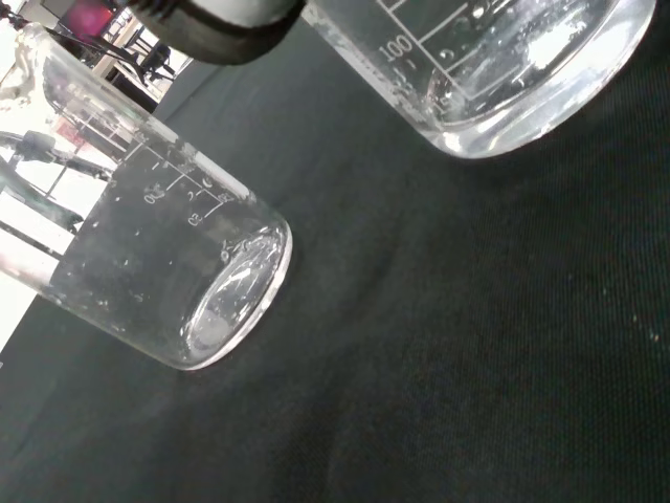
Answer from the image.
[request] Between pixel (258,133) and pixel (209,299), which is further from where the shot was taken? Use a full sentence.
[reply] Comparing pixel (209,299) with pixel (258,133), the object at greater depth is pixel (258,133).
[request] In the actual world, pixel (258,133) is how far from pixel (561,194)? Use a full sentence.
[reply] The direct distance between pixel (258,133) and pixel (561,194) works out to 0.219m.
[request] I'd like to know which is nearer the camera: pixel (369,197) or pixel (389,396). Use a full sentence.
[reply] The nearer to the camera, of pixel (369,197) and pixel (389,396), is pixel (389,396).
